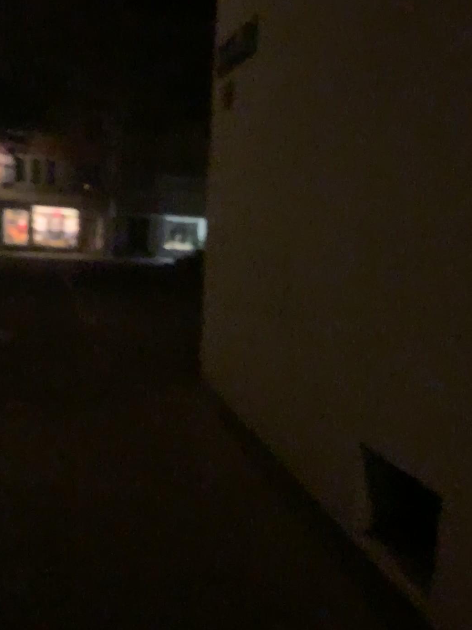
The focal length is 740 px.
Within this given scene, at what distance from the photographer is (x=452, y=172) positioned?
7.84 ft

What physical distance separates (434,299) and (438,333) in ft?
0.38

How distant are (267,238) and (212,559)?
1917 mm

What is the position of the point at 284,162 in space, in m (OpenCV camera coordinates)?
(0.26, -0.82, 4.01)

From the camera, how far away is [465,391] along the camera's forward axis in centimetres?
226

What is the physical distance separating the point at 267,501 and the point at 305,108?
2.00 metres

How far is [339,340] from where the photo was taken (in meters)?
3.23

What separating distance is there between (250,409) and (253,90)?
1.96 metres

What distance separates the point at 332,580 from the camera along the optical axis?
2950mm

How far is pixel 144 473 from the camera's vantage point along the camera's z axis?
4068 millimetres

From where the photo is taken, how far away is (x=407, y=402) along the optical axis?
2625 mm

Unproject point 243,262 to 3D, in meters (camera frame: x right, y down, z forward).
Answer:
(0.05, -0.34, 4.81)

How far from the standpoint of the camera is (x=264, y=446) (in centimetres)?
432

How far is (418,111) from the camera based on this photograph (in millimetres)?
2617

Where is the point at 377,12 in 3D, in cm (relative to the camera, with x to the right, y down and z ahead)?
(56, -120, 296)

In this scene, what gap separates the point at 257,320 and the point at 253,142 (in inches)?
43.3

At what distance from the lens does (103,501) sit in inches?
145

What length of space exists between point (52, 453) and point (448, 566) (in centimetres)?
269
